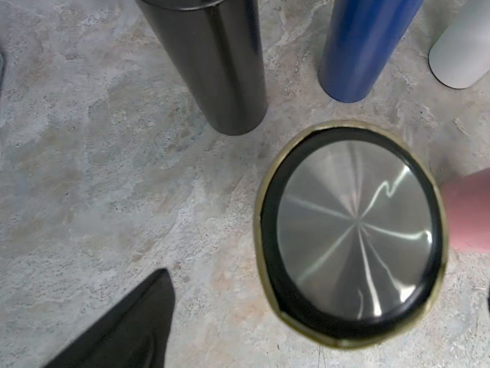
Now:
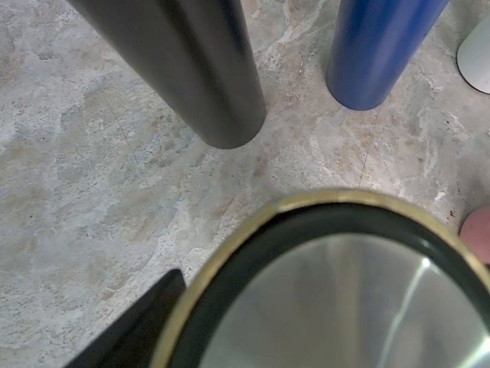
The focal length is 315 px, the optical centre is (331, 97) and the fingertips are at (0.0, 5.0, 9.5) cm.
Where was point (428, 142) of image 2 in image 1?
[405, 129]
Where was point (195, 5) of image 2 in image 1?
[230, 19]
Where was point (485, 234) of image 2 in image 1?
[451, 199]
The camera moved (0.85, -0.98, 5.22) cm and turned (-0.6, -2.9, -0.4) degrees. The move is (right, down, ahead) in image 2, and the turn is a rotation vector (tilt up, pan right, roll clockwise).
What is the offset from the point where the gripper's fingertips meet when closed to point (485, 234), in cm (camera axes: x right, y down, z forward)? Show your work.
Same point in image 1: (451, 199)
Lens distortion: small
With the camera's turn undone = (451, 199) rotated by (0.6, 2.9, 0.4) degrees = (468, 198)
Disparity in y = 198 − 234 = -36 px
Pixels from centre = 198 − 97 = 101 px
Depth = (focal length × move down − pixels from centre × move ahead) ÷ disparity = (315 × (-0.98) − 101 × 5.22) ÷ (-36) = (-308.7 − 527.22) ÷ (-36) = -835.92 ÷ (-36) = 23.2 cm
Right of the camera ≈ 11.3 cm
Down from the camera ≈ 9.4 cm
From the fingertips = (right, down, depth) − fingertips = (11.3, 9.4, 23.2) − (0.0, 5.0, 9.5) = (11.3, 4.4, 13.7) cm
Between the fingers? no
